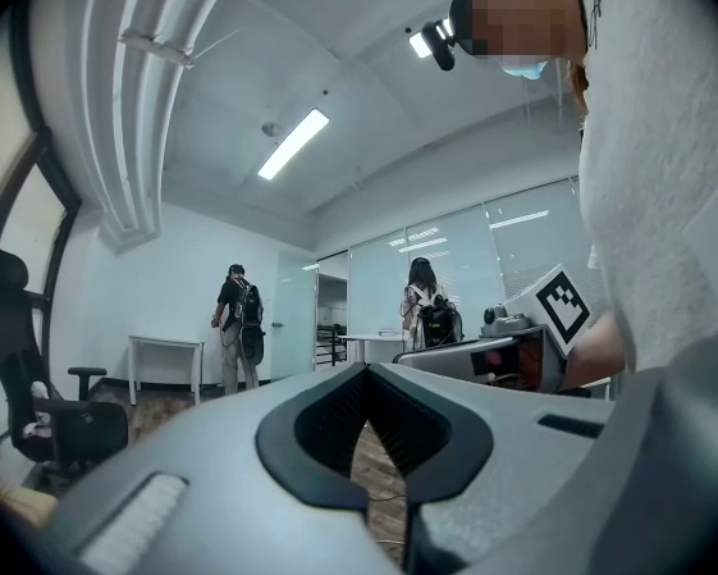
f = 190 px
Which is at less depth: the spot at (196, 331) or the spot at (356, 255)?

The spot at (196, 331).

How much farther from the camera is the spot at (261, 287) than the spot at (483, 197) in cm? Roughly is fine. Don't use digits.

One hundred eleven centimetres.

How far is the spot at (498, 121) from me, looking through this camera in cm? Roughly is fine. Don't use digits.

One hundred seventy-two centimetres.

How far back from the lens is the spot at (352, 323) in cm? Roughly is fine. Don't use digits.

Three hundred eleven centimetres.

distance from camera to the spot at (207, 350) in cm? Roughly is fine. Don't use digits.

Two hundred thirty-one centimetres.

